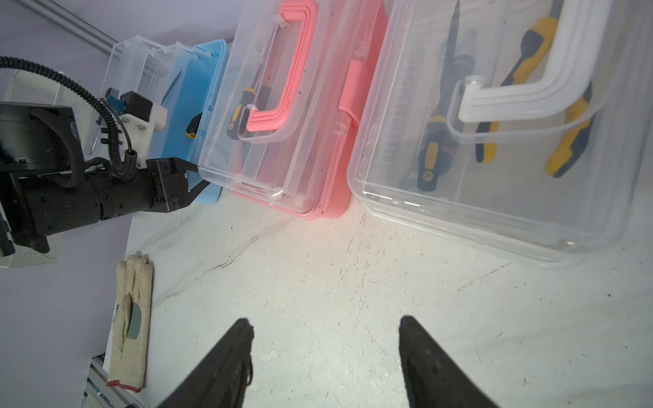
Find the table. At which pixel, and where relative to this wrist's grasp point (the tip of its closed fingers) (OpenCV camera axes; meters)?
[353, 275], offset (0.037, 0.036, 0.188)

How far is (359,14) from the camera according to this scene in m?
0.23

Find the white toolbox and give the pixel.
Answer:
(495, 211)

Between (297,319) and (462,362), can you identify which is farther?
(297,319)

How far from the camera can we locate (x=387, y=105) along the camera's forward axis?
180mm

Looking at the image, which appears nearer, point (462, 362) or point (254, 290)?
point (462, 362)

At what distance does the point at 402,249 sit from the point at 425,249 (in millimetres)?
24

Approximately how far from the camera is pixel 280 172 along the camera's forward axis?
21.4cm

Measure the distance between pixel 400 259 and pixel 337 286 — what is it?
85 mm

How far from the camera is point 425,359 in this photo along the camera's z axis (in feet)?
0.23

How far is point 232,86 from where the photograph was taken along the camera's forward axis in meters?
0.27

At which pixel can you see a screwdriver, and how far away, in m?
(237, 113), 0.257 m

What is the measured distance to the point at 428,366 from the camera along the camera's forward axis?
0.227 ft

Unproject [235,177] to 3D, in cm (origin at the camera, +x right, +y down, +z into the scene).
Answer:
(-9.0, -2.2, 23.5)

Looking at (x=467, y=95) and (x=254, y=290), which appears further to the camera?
(x=254, y=290)

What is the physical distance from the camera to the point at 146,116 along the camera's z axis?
0.32m

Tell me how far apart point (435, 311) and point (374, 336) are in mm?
72

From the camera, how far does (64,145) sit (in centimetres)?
22.4

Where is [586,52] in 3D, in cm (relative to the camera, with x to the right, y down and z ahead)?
(13.8, -7.3, 12.0)

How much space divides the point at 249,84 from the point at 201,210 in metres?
0.29
